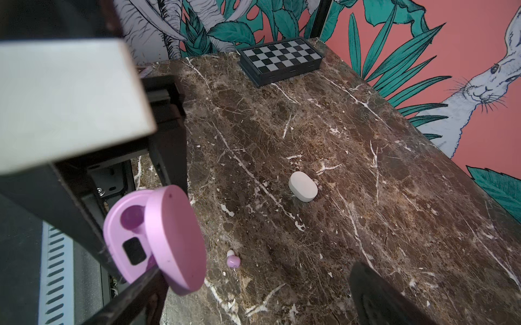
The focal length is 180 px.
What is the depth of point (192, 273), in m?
0.09
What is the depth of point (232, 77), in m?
0.53
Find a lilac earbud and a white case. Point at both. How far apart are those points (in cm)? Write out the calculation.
Lilac earbud: at (233, 260), depth ≈ 28.4 cm
White case: at (303, 186), depth ≈ 35.1 cm
Gap in the image plane ≈ 16.0 cm
Depth gap = 35.1 − 28.4 = 6.7 cm
Total distance = √(gap in the image plane² + depth gap²) = √(16.0² + 6.7²) = 17.3 cm
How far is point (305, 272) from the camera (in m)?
0.30
